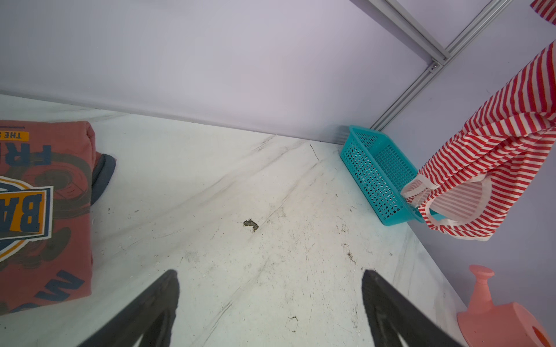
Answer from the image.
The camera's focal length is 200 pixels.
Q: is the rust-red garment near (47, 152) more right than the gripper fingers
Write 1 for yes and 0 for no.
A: 0
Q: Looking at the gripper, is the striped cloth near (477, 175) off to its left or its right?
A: right
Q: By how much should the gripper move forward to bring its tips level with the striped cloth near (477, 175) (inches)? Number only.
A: 5.2
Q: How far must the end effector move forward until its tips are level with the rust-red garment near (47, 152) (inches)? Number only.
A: 7.2
